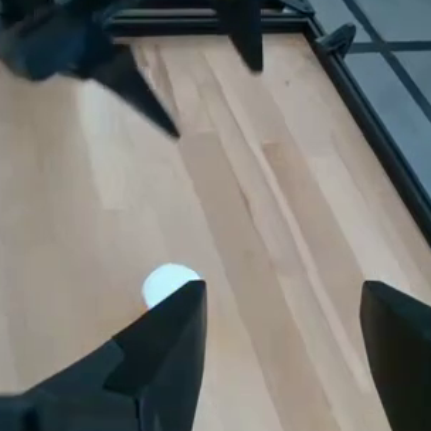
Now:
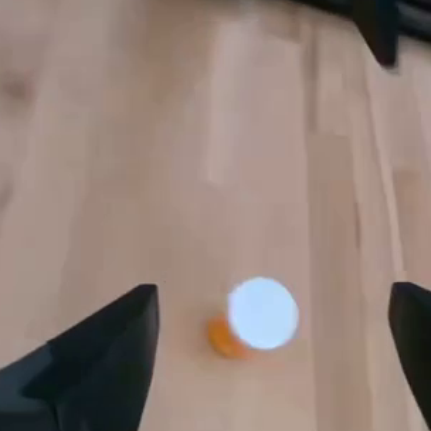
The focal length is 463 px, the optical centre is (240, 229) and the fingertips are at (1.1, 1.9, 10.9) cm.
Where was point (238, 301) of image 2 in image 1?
[150, 287]
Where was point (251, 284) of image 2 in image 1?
[157, 271]
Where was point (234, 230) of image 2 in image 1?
[137, 236]
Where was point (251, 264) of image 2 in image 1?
[158, 256]
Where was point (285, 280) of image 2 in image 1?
[186, 260]
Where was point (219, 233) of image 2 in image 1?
[124, 242]
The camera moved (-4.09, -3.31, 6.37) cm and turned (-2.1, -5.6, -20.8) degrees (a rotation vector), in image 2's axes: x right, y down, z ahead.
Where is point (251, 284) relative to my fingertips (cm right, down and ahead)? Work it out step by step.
Match in image 1: (157, 271)
Lens distortion: small
With the camera's turn undone = (157, 271) rotated by (2.1, 5.6, 20.8) degrees = (196, 230)
Parallax in x = 196 − 251 = -55 px
Pixels from centre = 196 − 240 = -44 px
Depth = (focal length × move right − pixels from centre × move ahead) / parallax = (463 × (-4.09) − (-44) × 6.37) / (-55) = (-1893.67 − (-280.28)) / (-55) = -1613.39 / (-55) = 29.3 cm
Right of the camera = (x − centre x) × depth / focal length = (251 − 240) × 29.3 / 463 = 0.7 cm
Down from the camera = (y − centre y) × depth / focal length = (284 − 229) × 29.3 / 463 = 3.5 cm
Offset = (right, down, depth) − fingertips = (0.7, 3.5, 29.3) − (1.1, 1.9, 10.9) = (-0.4, 1.6, 18.4) cm
Between the fingers? no
